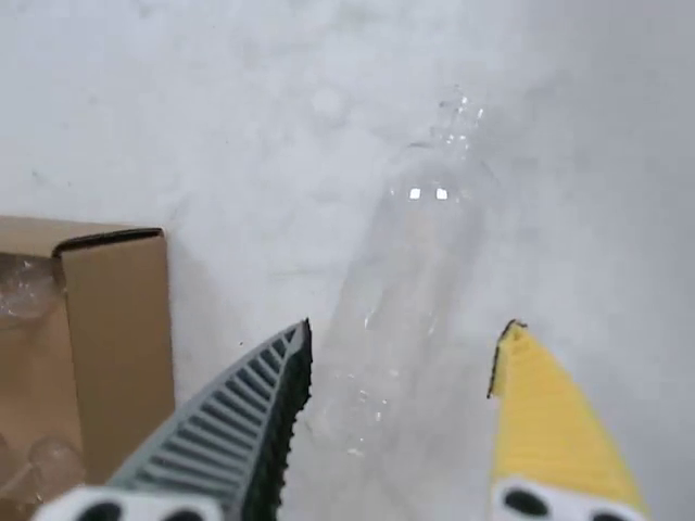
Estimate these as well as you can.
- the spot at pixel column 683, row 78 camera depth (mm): 147
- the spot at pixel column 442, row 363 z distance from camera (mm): 183
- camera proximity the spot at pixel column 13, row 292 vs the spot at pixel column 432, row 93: spot at pixel column 432, row 93
